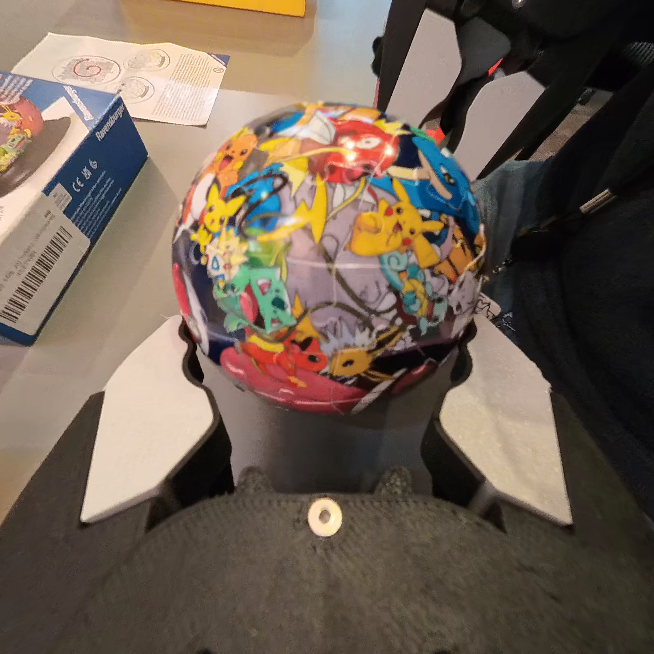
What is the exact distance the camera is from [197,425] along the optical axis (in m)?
0.069

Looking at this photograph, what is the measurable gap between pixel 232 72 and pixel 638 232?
1.367 feet

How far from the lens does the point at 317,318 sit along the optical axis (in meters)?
0.073

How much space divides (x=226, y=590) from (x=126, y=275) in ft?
0.719

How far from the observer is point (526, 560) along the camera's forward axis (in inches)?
1.82

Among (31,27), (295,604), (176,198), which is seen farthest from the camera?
(31,27)

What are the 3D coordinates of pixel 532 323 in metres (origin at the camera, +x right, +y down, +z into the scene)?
(0.162, -0.003, 0.217)

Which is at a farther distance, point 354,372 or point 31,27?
point 31,27

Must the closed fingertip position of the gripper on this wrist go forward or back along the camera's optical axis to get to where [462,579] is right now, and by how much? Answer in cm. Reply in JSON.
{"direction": "back", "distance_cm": 10.1}

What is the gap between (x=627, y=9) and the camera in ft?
0.354

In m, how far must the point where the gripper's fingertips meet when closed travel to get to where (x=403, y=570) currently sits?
0.112

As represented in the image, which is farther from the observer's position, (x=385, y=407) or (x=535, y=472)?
(x=385, y=407)

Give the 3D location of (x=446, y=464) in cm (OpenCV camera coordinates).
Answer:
(2.9, 3.3, 6.7)

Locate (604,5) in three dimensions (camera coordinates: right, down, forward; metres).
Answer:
(0.106, -0.123, 0.105)

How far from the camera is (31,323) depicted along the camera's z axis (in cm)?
16.9

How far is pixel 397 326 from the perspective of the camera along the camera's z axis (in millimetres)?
76

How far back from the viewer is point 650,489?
16.0 centimetres

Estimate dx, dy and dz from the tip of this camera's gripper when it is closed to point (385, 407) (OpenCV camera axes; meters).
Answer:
(0.037, 0.062, 0.033)

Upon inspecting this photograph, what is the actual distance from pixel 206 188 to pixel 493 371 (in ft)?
0.337

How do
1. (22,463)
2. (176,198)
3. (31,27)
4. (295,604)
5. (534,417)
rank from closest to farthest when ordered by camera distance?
(295,604) → (534,417) → (22,463) → (176,198) → (31,27)

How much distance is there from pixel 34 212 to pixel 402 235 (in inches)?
8.53

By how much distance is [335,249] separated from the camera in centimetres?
7.0

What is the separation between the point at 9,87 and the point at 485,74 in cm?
31.6

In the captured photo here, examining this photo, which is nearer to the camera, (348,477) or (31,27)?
(348,477)

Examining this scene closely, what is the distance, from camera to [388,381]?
0.086 m

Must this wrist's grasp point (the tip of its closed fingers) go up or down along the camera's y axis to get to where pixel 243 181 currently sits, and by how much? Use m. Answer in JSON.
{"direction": "up", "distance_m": 0.029}

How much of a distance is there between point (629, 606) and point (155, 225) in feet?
0.935
